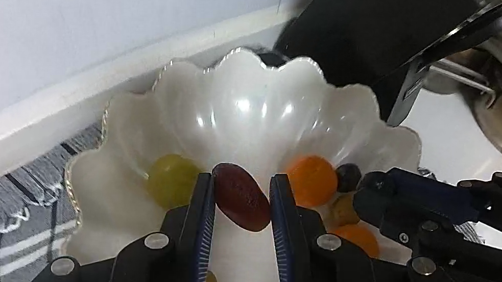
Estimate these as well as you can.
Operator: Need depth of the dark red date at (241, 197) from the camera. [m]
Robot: About 0.117 m.
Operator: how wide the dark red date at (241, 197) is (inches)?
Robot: About 0.7 in.
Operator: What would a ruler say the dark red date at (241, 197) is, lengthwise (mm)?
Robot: About 32 mm.
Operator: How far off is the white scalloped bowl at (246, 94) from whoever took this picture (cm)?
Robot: About 28.8 cm.
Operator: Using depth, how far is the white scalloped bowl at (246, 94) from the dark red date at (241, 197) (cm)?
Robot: About 17.7 cm.
